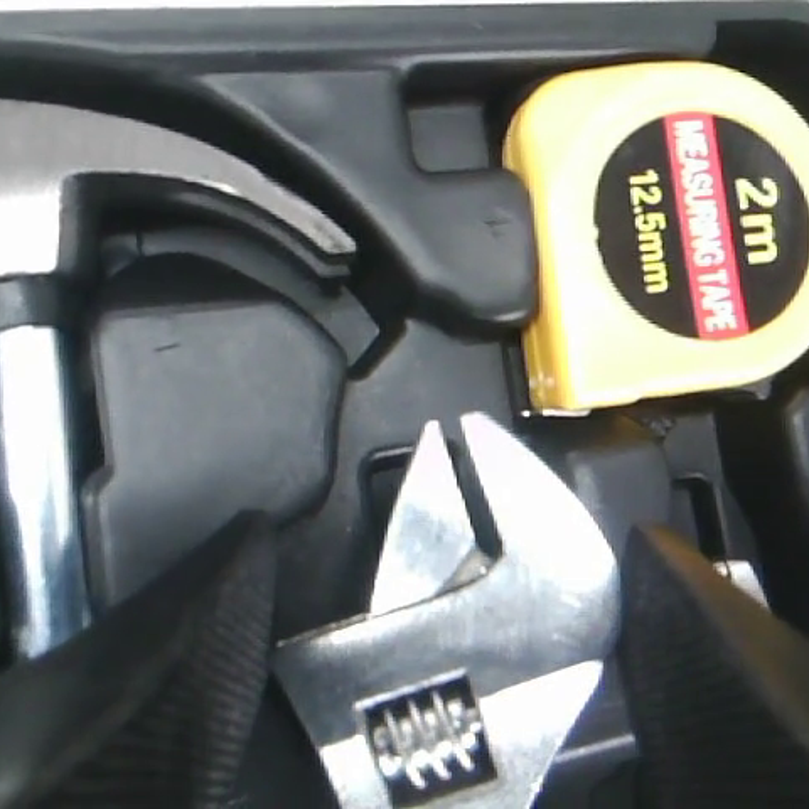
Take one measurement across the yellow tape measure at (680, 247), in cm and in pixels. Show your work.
True size ≈ 5.7 cm
Opposite edges: (661, 63), (695, 390)
Apparent size = √((695 - 661)² + (390 - 63)²) = 329 px
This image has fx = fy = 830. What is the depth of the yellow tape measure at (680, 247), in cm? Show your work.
Depth = focal length × true size / apparent size = 830 × 5.7 / 329 = 14.4 cm
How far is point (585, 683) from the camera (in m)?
0.07
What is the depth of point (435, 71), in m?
0.14
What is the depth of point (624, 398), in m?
0.14
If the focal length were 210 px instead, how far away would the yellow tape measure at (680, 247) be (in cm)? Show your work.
Depth = focal length × true size / apparent size = 210 × 5.7 / 329 = 3.6 cm
